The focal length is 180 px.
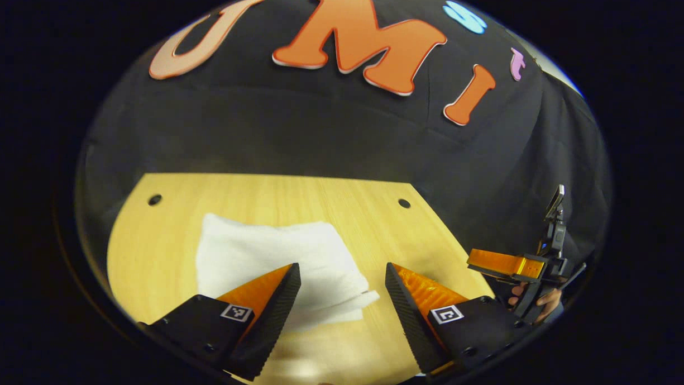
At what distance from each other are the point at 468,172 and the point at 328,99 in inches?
23.03

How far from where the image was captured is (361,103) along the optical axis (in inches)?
14.86

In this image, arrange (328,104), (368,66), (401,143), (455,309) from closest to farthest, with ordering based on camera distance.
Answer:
(455,309)
(368,66)
(328,104)
(401,143)

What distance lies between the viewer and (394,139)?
0.472 meters

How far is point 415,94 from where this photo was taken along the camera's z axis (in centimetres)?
35.0

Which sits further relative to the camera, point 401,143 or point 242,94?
point 401,143

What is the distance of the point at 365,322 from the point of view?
0.242 meters

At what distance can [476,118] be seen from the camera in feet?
1.306

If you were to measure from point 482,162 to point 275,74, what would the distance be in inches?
28.81

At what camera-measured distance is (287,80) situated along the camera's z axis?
0.302 meters

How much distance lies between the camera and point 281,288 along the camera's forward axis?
101mm

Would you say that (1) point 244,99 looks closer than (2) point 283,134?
Yes

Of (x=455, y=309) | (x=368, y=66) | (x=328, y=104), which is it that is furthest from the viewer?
(x=328, y=104)

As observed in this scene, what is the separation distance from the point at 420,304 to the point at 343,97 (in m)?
0.434

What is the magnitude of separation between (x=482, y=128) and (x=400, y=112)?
0.324 meters

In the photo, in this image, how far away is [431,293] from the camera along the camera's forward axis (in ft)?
0.287

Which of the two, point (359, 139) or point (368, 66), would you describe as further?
point (359, 139)

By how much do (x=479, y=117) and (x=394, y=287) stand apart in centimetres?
59.9

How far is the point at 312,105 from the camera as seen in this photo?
0.370 metres

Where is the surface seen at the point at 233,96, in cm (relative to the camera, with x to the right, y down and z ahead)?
(-24.3, -24.6, 29.2)

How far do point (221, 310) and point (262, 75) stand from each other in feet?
1.398

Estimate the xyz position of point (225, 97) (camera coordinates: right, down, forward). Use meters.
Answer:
(-0.264, -0.246, 0.285)

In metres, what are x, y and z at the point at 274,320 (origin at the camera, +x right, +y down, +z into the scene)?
(-0.040, 0.083, 0.072)
